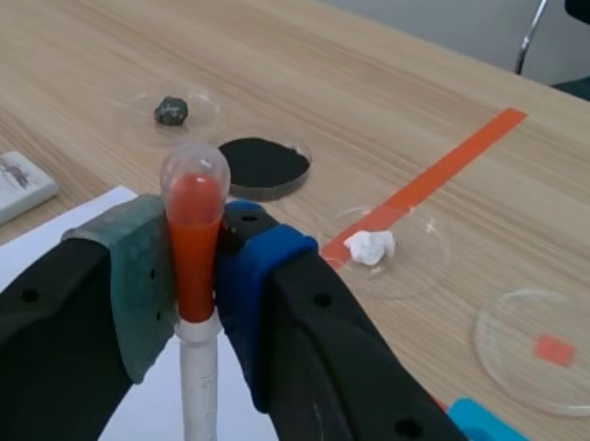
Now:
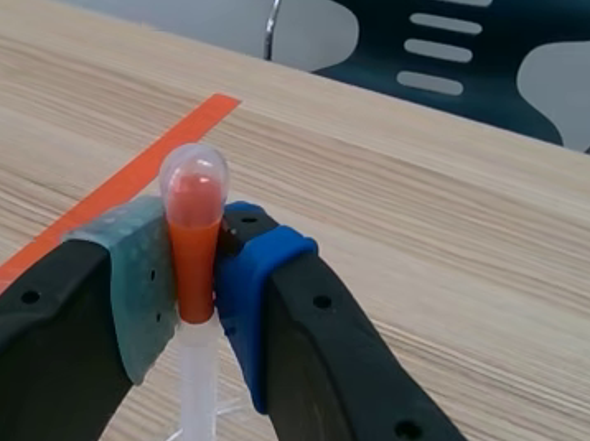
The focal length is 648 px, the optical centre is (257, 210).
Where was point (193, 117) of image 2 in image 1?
[494, 123]
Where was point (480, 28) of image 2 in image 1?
out of view
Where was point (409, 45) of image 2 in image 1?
out of view
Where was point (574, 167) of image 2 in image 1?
out of view
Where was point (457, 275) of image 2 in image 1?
out of view
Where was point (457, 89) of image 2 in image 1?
out of view
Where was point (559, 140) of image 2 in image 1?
out of view
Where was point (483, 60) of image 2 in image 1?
out of view
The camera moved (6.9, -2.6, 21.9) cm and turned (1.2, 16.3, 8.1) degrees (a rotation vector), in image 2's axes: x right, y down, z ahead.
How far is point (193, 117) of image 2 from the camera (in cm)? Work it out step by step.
Match in image 1: (494, 123)
Lens distortion: small
Without the rotation = (494, 123) rotated by (-1.2, -16.3, -8.1) degrees = (288, 123)
Shift in x = 288 - 193 = 95 px
Pixels from centre = 288 - 257 = 31 px
Depth = (focal length * move right - pixels from centre * move ahead) / shift = (648 * 6.9 - 31 * 21.9) / 95 = (4471.2 - 678.9) / 95 = 3792.3 / 95 = 39.9 cm
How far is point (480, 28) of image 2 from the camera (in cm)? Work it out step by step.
Match in image 1: out of view, so can't triangulate
Depth by eye: about 98.5 cm
